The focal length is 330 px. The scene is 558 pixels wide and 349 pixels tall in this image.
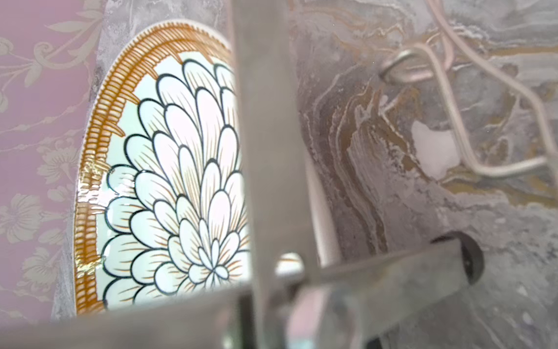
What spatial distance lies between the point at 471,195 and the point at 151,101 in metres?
0.165

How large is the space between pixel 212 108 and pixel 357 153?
78mm

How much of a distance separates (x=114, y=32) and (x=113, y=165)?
19.1cm

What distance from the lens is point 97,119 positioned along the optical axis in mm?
212

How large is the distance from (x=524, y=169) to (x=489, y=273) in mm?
32

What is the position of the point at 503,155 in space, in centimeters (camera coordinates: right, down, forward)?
(7.0, -0.5, 9.2)

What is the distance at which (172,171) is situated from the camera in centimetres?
20.7

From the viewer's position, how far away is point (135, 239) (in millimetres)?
224

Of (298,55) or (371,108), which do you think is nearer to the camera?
(371,108)

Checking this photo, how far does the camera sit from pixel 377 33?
127 millimetres

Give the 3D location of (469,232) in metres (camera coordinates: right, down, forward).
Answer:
(0.062, 0.018, 0.100)

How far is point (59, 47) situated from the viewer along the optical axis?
1.392ft

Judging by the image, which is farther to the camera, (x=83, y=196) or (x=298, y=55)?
(x=83, y=196)

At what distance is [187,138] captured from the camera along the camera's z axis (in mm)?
194

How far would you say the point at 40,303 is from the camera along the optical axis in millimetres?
472

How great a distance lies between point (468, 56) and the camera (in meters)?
0.100

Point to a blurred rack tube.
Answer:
(257,53)

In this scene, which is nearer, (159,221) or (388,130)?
(388,130)
